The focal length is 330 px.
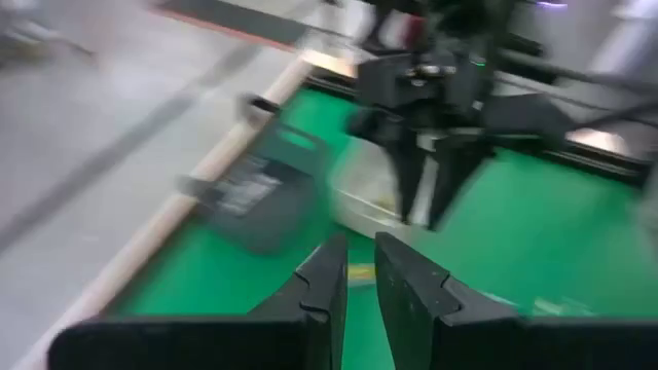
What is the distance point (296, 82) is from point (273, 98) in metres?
0.08

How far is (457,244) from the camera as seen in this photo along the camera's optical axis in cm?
51.4

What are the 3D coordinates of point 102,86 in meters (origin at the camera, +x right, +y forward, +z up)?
(-1.422, 2.040, 0.627)

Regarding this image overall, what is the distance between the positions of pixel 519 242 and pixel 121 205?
61.44 inches

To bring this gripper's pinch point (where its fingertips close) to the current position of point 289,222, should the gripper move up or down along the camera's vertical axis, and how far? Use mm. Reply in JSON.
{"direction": "down", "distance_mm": 32}

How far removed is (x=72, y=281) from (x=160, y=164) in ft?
2.12

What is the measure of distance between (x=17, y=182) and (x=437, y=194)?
195.6 centimetres

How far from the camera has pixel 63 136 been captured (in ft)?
5.66

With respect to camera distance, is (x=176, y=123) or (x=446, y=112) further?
(x=176, y=123)

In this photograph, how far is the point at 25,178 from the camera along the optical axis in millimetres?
1524

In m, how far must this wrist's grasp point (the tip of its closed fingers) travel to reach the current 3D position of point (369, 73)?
0.16

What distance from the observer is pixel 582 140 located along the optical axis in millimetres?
711

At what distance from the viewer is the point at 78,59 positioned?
2211 millimetres

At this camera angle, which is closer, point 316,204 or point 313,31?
point 316,204

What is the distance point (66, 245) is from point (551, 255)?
1.63m

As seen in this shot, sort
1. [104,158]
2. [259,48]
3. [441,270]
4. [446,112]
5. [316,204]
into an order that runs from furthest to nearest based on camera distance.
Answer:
[259,48], [104,158], [316,204], [446,112], [441,270]

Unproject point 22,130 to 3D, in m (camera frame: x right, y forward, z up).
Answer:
(-1.625, 1.728, 0.305)

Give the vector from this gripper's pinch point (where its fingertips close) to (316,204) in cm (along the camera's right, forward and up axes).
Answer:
(-3.6, 42.8, -0.7)

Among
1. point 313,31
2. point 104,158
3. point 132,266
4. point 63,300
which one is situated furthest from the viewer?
point 313,31

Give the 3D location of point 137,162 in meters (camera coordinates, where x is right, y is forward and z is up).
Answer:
(-0.976, 1.658, 0.126)

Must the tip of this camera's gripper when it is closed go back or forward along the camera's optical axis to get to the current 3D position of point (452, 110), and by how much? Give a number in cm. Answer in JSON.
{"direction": "forward", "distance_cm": 13.4}

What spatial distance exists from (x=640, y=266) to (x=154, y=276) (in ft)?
2.37

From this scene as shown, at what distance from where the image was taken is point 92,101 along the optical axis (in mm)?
1942

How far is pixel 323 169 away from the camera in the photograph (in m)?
0.59

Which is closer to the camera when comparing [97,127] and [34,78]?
[97,127]

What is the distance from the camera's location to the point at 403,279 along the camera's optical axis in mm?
76

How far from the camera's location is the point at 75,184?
153.1 cm
